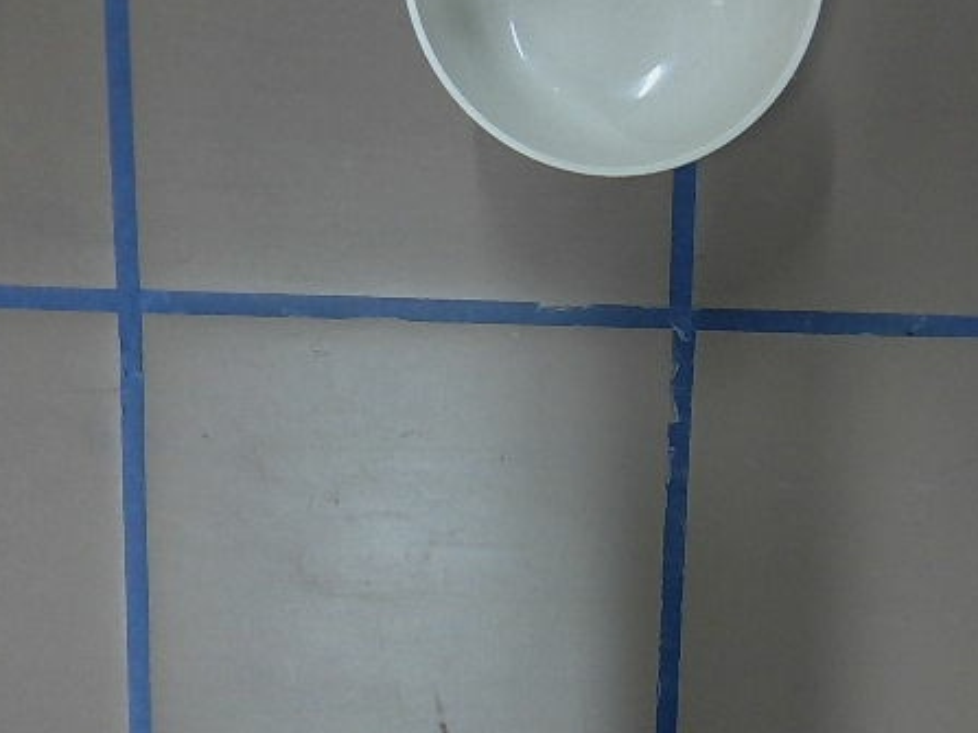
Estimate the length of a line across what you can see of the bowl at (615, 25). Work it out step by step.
True size ~ 14.3 cm
Edge pixels: (414, 27), (812, 27)
Size in the image = 812 - 414 = 398 px
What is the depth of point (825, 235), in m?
0.444
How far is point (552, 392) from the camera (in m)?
0.450
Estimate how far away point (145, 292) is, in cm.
43.8
